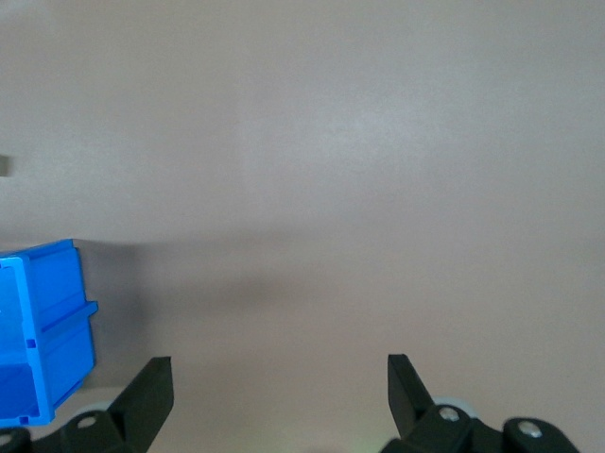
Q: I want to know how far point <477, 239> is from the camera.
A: 63.0cm.
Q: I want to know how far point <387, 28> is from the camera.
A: 57.7cm.
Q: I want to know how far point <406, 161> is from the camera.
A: 61.2cm.
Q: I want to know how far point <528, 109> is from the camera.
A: 59.5cm.
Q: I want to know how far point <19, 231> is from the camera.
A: 64.1cm.
